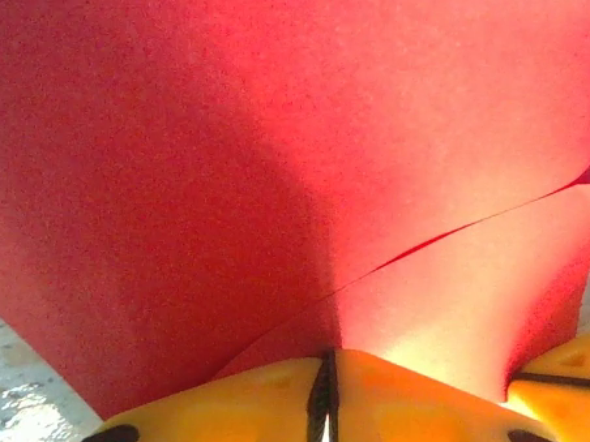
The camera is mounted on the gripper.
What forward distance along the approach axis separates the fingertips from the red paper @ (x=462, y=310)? 13 mm.
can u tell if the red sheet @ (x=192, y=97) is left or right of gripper Left.
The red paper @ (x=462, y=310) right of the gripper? Yep.
